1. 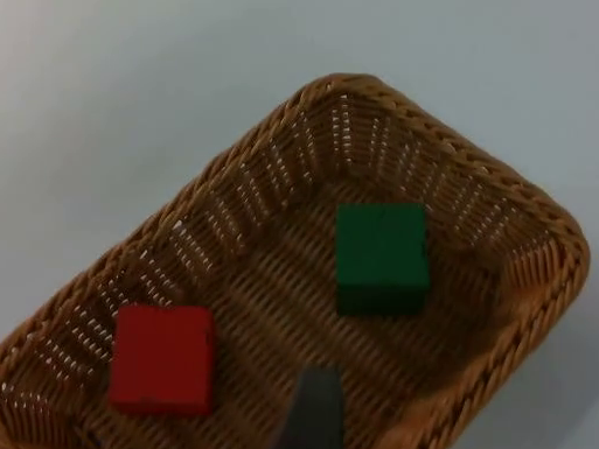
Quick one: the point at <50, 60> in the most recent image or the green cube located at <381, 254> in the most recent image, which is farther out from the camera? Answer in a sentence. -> Looking at the green cube located at <381, 254> in the most recent image and the point at <50, 60> in the most recent image, the one further back is the point at <50, 60> in the most recent image.
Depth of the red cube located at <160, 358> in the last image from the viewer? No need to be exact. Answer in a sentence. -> From where the picture was taken, the red cube located at <160, 358> in the last image is about 0.36 m away.
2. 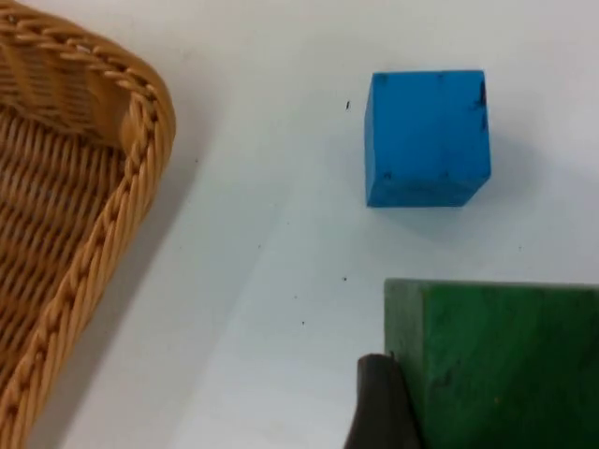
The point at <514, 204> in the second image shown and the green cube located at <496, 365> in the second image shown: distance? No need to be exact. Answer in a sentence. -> The straight-line distance between the point at <514, 204> in the second image shown and the green cube located at <496, 365> in the second image shown is 0.22 m.
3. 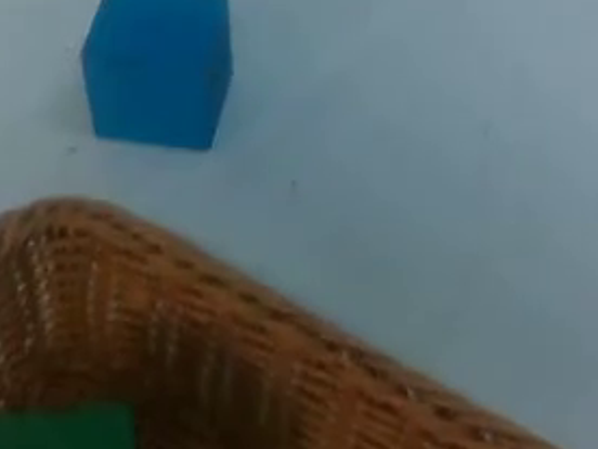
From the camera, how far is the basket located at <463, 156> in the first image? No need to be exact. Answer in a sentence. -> From the lens, the basket located at <463, 156> in the first image is about 0.41 m away.
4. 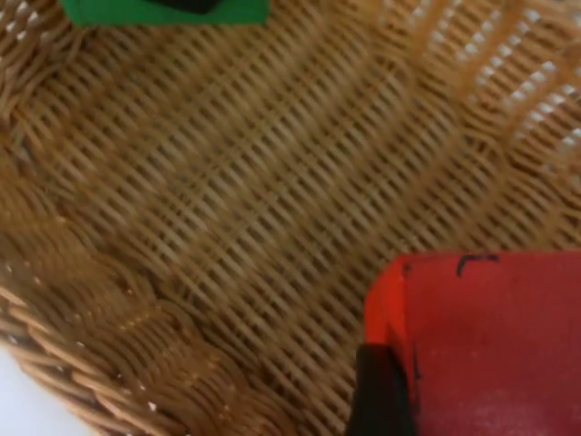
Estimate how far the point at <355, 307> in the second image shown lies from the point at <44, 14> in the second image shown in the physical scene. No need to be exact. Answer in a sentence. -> The direct distance between the point at <44, 14> in the second image shown and the point at <355, 307> in the second image shown works out to 0.19 m.
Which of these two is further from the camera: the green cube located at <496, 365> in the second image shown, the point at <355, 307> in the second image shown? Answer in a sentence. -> Measured from the camera, the farther of the green cube located at <496, 365> in the second image shown and the point at <355, 307> in the second image shown is the point at <355, 307> in the second image shown.
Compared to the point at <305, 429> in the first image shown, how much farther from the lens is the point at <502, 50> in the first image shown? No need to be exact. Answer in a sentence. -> The point at <502, 50> in the first image shown is more remote from the camera than the point at <305, 429> in the first image shown by 0.43 m.
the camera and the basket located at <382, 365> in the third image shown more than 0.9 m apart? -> No
